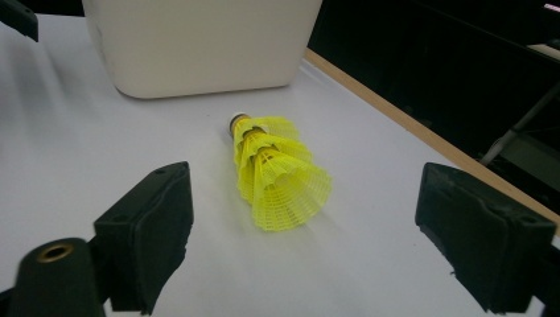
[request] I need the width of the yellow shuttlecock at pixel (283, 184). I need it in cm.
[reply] Probably around 6.4 centimetres.
